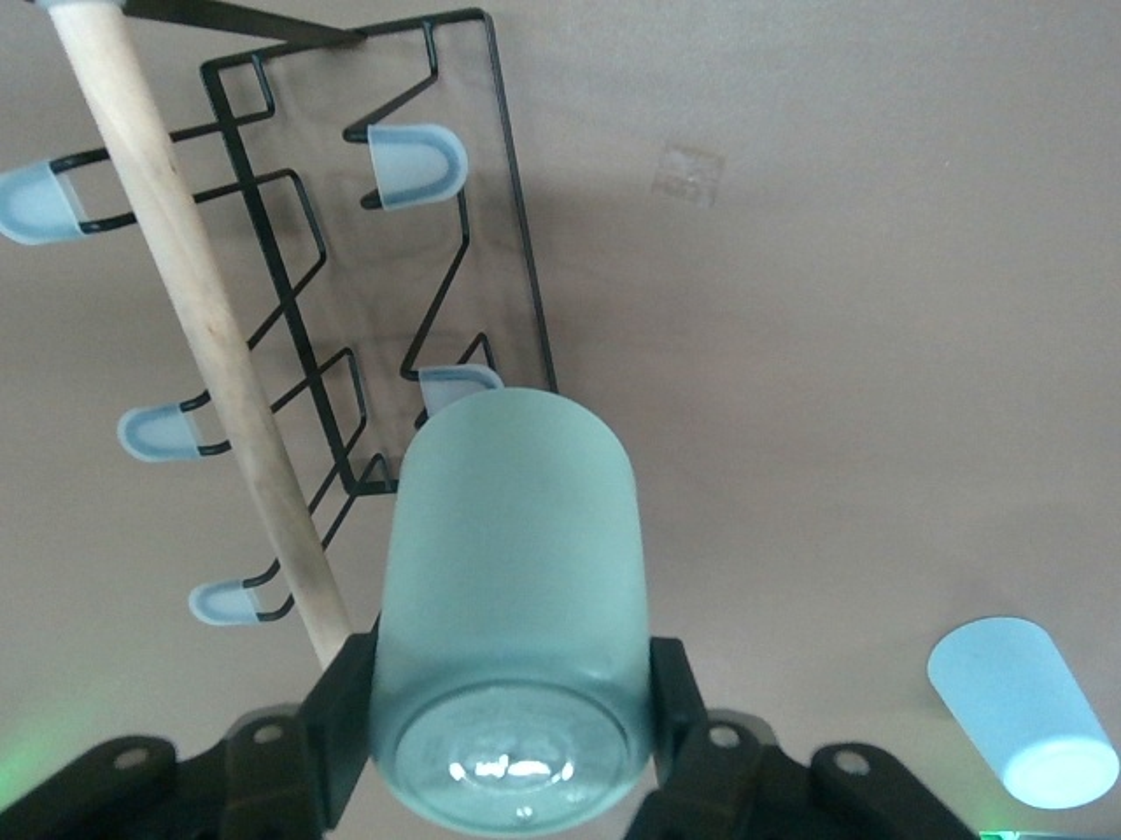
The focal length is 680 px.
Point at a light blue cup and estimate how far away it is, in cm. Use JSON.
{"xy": [1020, 709], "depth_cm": 36.7}
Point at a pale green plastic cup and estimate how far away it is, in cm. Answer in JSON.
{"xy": [510, 613], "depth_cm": 12.9}
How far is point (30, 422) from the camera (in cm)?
39.3
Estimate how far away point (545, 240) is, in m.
0.331
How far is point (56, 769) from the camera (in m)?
0.540
